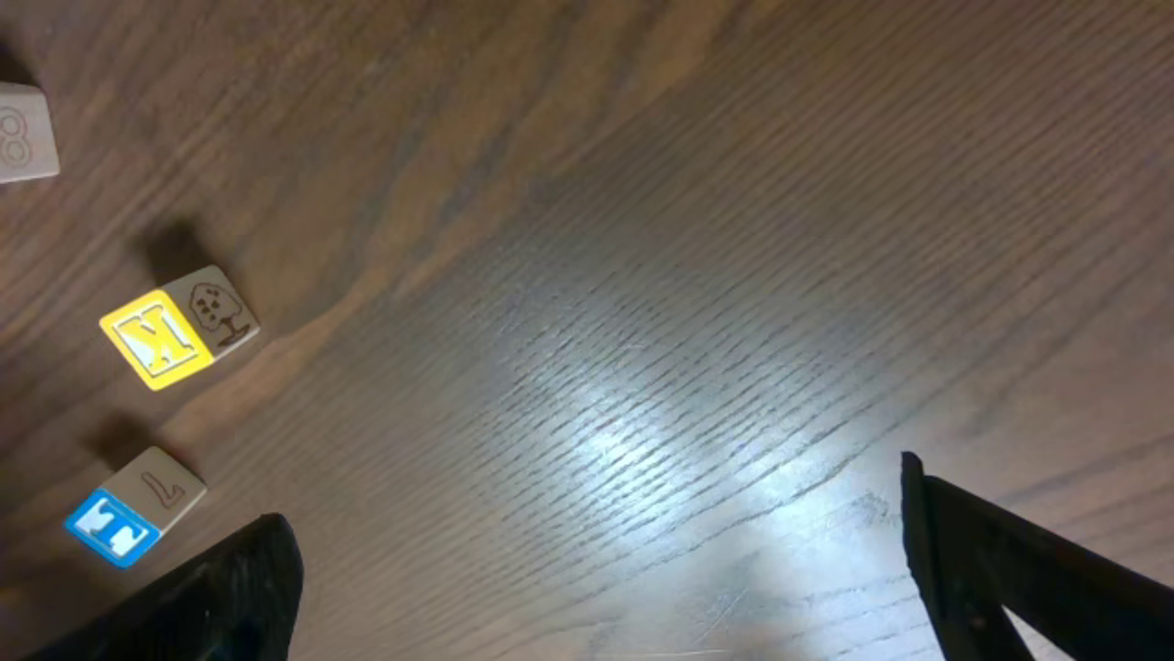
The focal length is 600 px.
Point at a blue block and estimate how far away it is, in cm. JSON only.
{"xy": [103, 524], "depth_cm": 23.7}
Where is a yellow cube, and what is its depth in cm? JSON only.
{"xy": [149, 329], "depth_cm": 20.3}
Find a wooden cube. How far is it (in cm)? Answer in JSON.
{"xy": [143, 498], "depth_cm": 24.0}
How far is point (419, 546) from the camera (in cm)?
27.1
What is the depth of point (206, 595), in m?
0.074
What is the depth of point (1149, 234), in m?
0.204
